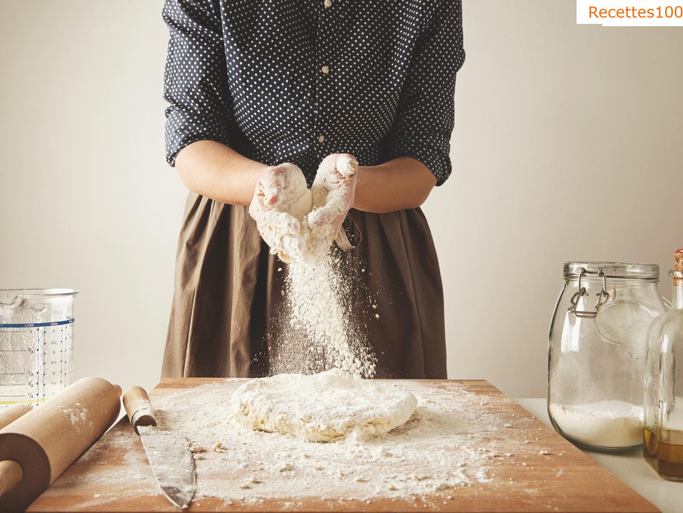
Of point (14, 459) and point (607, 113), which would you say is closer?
point (14, 459)

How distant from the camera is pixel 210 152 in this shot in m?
1.11

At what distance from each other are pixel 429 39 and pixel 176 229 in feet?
4.34

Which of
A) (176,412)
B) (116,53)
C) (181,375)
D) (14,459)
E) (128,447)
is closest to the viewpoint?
(14,459)

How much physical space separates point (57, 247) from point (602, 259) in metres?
2.17

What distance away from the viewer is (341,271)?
1.18m

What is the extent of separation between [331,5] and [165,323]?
1466mm

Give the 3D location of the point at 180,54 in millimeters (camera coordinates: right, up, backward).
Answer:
(-334, 418, -1166)

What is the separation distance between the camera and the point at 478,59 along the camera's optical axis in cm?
221

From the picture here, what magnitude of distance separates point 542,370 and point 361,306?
142cm

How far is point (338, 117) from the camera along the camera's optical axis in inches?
46.3

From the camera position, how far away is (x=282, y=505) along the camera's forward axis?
526 millimetres

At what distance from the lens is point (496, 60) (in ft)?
7.25

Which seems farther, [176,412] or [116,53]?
[116,53]

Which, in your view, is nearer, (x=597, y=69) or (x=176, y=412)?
(x=176, y=412)

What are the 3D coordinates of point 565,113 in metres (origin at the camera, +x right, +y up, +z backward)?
(0.88, 0.56, -2.25)

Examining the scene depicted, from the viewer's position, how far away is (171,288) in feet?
7.26

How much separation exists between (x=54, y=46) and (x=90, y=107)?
0.26 meters

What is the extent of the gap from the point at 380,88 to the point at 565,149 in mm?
1341

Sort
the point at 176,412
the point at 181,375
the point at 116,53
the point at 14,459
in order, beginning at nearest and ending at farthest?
the point at 14,459 → the point at 176,412 → the point at 181,375 → the point at 116,53

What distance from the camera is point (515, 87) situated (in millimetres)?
2226

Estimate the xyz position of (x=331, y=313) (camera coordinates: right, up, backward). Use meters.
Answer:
(-0.02, -0.11, -1.04)

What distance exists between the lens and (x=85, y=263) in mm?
2181
